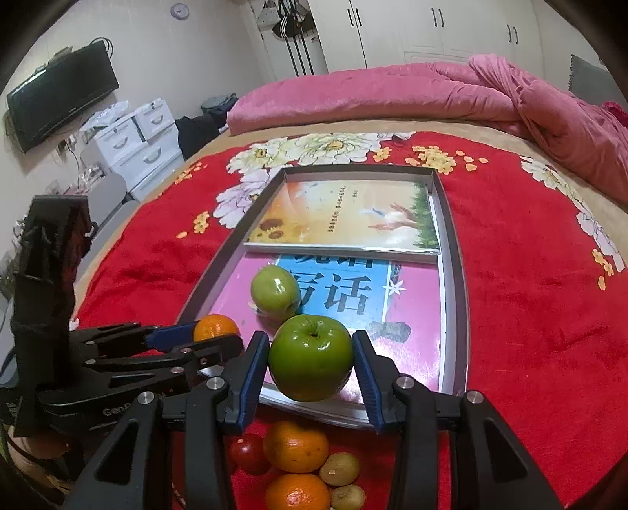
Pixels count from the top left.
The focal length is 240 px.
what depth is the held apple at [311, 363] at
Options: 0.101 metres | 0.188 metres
0.101 metres
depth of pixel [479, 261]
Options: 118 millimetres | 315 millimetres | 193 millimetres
193 millimetres
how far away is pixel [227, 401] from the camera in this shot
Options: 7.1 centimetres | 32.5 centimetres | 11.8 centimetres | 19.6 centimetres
7.1 centimetres
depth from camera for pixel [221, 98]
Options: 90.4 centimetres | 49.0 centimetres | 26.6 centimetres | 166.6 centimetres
166.6 centimetres
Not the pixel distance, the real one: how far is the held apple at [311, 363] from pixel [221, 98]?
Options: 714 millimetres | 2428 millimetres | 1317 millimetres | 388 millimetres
2428 millimetres
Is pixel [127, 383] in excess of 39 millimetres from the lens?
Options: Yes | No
Yes
